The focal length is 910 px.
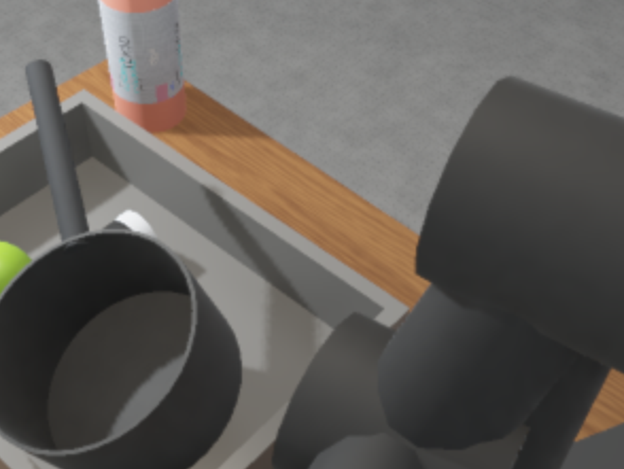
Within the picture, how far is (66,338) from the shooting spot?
0.73 m

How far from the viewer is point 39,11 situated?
2.14 m

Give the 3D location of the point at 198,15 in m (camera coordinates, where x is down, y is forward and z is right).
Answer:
(-0.516, 2.155, -0.269)

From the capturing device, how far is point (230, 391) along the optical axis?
0.66 meters

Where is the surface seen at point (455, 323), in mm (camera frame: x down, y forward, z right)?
(33, 339, 53)

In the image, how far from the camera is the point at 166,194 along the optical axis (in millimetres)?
872

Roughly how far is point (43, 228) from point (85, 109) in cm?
12.3

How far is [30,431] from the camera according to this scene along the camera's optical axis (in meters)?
0.66

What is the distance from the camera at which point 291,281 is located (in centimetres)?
80.4

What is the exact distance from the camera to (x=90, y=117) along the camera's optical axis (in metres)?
0.89

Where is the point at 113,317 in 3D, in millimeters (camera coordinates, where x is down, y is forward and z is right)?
(67, 736, -162)

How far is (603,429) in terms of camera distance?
0.75m

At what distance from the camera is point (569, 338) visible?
1.031 ft
